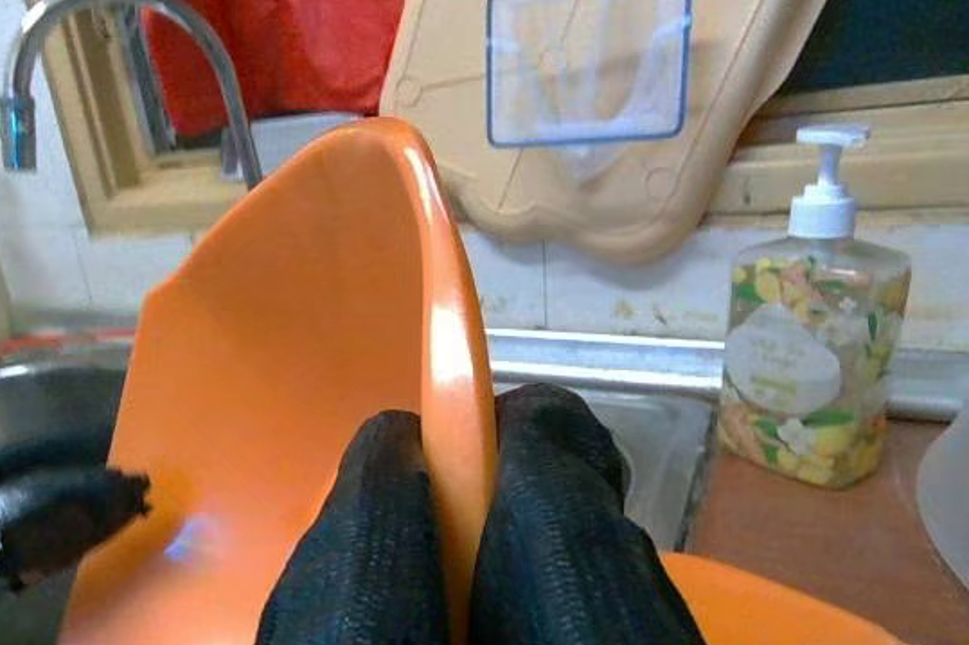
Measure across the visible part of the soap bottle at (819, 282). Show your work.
Physical size: about 18.1 cm
Endpoints: (789, 475), (845, 126)
Apparent size = sqrt((845 - 789)^2 + (475 - 126)^2) = 353 px
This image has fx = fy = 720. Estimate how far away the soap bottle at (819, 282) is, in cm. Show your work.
Distance from the camera = focal length * physical size / apparent size = 720 * 18.1 / 353 = 36.9 cm
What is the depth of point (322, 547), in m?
0.067
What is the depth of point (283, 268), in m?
0.195
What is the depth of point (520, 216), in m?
0.542
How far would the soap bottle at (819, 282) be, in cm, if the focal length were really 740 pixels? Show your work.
Distance from the camera = focal length * physical size / apparent size = 740 * 18.1 / 353 = 37.9 cm
